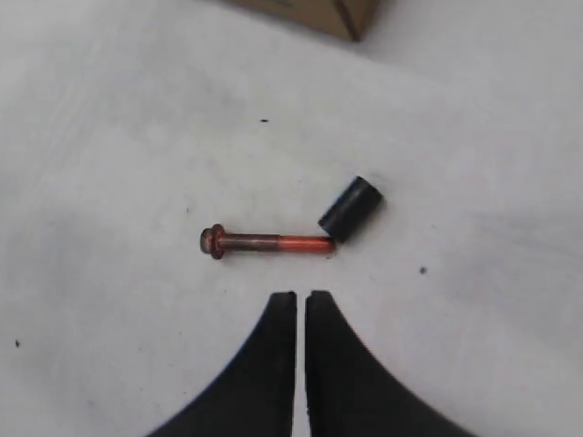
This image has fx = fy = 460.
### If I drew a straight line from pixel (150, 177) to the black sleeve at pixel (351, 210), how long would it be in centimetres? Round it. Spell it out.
Twelve centimetres.

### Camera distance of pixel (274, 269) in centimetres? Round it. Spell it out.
Twenty-four centimetres.

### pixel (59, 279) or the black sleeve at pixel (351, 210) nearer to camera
The black sleeve at pixel (351, 210).

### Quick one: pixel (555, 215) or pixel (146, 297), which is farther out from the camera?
Pixel (146, 297).

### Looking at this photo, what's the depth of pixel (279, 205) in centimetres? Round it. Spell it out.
Twenty-four centimetres.

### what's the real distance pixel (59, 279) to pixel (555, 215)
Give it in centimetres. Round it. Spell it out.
Twenty-six centimetres.

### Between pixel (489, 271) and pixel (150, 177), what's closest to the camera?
Pixel (489, 271).

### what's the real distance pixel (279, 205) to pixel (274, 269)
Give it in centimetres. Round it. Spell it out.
Three centimetres.

